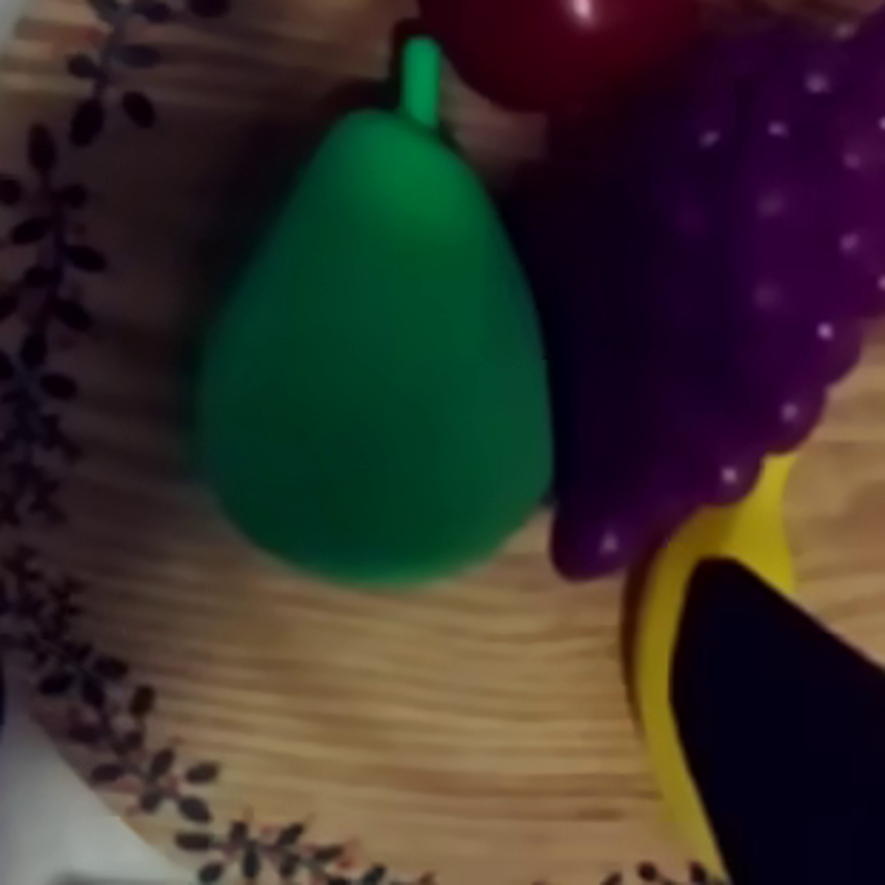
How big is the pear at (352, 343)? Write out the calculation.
Physical size ≈ 6.8 cm
Endpoints: (294, 190), (441, 574)
Apparent size = √((441 - 294)² + (574 - 190)²) = 411 px
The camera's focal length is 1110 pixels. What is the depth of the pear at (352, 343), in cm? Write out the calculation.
Distance from the camera = focal length × physical size / apparent size = 1110 × 6.8 / 411 = 18.4 cm
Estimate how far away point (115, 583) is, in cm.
21.4
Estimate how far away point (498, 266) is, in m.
0.180
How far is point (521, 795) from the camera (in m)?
0.247
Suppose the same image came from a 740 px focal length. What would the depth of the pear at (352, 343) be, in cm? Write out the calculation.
Distance from the camera = focal length × physical size / apparent size = 740 × 6.8 / 411 = 12.2 cm
